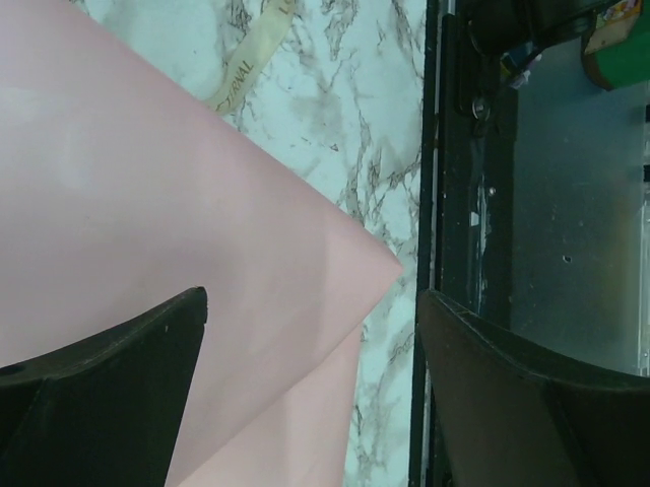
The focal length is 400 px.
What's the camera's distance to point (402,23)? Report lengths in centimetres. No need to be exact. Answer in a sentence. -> Point (402,23) is at a depth of 41 centimetres.
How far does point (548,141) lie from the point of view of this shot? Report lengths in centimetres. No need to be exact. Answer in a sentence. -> The estimated depth of point (548,141) from the camera is 55 centimetres.
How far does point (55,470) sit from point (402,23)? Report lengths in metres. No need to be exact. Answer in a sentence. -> The distance separating point (402,23) and point (55,470) is roughly 0.45 metres.
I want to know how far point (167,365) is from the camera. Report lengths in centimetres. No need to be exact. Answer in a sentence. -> Measured from the camera, point (167,365) is 11 centimetres away.
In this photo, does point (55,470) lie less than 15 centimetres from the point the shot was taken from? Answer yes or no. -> yes
